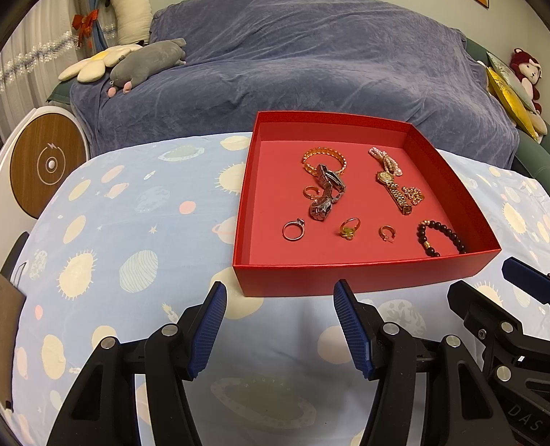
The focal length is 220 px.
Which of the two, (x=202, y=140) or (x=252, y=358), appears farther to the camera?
(x=202, y=140)

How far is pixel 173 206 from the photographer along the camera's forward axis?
0.238 meters

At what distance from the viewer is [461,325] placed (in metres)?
0.135

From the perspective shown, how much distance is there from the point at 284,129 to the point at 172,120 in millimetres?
646

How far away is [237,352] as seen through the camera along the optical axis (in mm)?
141

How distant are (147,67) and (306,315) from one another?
3.731 feet

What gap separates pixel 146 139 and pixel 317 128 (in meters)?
0.786

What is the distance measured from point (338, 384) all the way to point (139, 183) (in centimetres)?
32.4

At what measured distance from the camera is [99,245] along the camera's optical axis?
20.3cm

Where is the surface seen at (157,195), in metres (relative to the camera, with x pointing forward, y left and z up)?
(0.251, 0.146, 0.035)

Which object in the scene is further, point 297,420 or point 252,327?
point 252,327

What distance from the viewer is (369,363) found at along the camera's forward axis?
0.060 m

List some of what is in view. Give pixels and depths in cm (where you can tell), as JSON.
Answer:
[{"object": "silver ring", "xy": [292, 230]}, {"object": "silver watch", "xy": [327, 197], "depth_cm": 21.9}, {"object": "red box", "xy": [367, 278], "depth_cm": 14.8}, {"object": "gold bangle", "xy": [324, 160]}, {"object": "purple cover", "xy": [315, 67], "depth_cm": 68.7}, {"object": "gold watch", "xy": [394, 189], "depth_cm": 24.3}]

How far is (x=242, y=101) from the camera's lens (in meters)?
0.696

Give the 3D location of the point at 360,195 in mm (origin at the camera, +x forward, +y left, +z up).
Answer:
(241, -96, 32)

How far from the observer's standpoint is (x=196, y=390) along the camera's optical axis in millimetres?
119

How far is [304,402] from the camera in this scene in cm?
11.5
